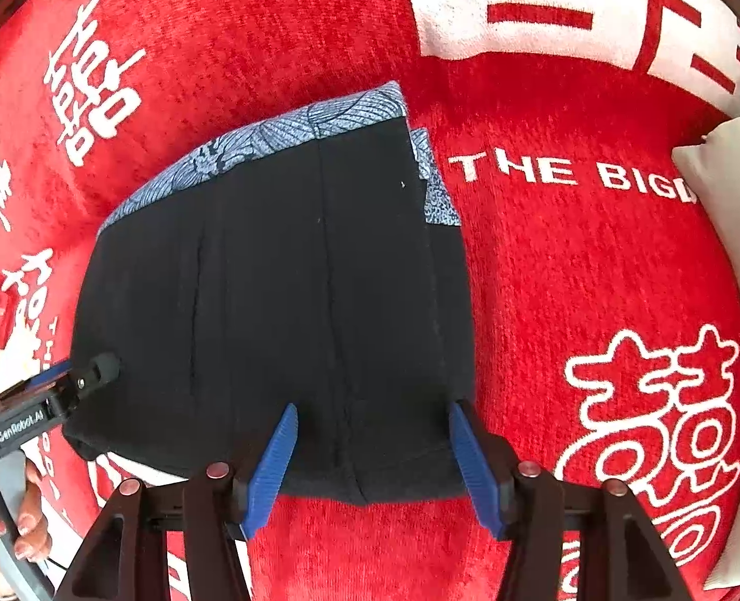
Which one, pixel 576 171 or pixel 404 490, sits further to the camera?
pixel 576 171

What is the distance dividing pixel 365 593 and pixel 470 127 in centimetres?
32.6

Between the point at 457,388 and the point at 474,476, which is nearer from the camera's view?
the point at 474,476

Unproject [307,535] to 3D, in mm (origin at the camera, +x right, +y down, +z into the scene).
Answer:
(-39, 140, 152)

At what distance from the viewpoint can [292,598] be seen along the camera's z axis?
13.9 centimetres

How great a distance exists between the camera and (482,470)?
0.074 meters

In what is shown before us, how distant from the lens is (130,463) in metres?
0.204

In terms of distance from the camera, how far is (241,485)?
6.6 cm

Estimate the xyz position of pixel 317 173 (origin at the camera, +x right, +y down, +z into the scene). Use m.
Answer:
(-0.025, -0.062, 0.147)

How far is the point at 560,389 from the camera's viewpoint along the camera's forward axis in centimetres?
14.6

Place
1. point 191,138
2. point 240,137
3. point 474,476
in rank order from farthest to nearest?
point 191,138, point 240,137, point 474,476

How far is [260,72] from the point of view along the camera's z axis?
6.69 inches

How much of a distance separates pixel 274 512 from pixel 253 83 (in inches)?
11.31

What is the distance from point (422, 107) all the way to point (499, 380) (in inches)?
7.69

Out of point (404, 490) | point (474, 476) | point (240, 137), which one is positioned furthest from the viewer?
point (240, 137)

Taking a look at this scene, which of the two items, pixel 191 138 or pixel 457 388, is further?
pixel 191 138

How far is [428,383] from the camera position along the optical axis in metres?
0.120

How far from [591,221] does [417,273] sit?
0.140 metres

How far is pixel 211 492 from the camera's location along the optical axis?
0.202 feet

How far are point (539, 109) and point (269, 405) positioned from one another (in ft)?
0.875

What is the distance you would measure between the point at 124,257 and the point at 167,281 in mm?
61

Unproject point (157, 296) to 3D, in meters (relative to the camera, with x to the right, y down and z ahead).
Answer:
(-0.129, -0.005, 0.165)

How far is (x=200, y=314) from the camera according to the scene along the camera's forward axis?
0.152m
